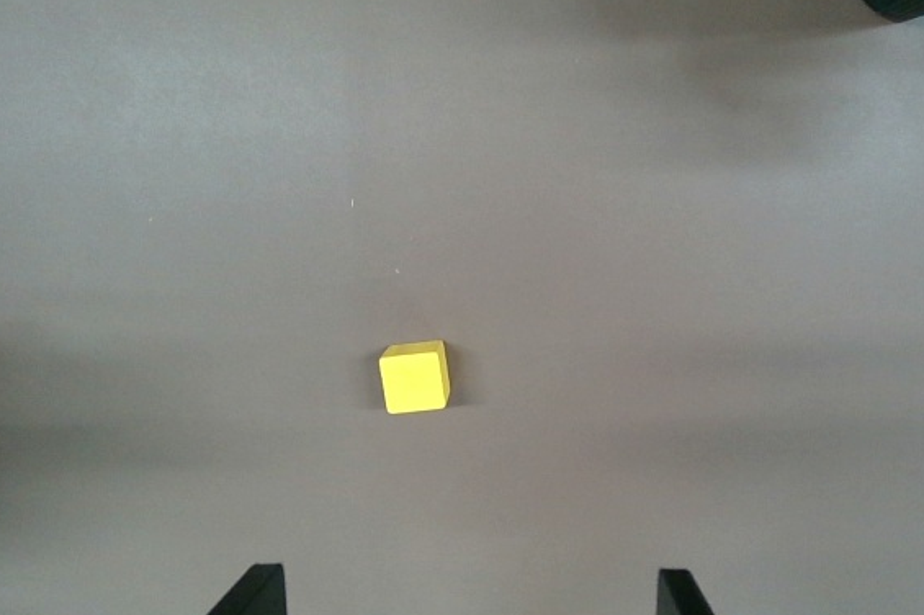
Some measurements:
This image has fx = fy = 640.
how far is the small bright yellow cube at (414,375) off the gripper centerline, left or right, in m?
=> left by 0.072 m
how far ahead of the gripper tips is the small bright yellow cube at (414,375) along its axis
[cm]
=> 36.1 cm
